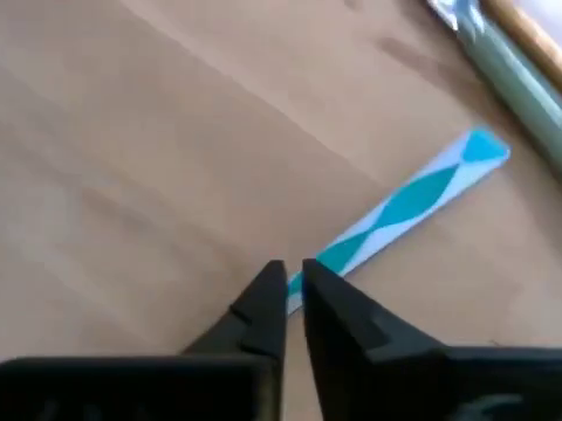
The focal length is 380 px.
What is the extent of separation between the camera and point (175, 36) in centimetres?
14.3

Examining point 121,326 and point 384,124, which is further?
point 384,124

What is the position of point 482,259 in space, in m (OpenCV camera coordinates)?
(0.069, 0.017, 0.135)

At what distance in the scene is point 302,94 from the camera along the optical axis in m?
0.142

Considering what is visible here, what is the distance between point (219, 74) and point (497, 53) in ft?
0.342

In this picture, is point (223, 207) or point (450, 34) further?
point (450, 34)

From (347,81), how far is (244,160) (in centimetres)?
5.0

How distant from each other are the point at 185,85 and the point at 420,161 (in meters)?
0.091

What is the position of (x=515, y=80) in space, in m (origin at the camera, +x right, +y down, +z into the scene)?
(0.086, -0.048, 0.144)

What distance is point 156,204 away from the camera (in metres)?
0.130

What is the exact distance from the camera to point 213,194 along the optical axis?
0.132m

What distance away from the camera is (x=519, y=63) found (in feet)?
0.477

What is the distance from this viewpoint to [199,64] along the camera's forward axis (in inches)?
5.56

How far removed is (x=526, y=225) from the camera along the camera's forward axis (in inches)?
5.46

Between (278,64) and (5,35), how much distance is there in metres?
0.105

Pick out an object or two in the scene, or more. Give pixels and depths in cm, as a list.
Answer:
- blue handle (417,199): 13.6 cm

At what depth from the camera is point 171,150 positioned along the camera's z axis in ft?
0.440
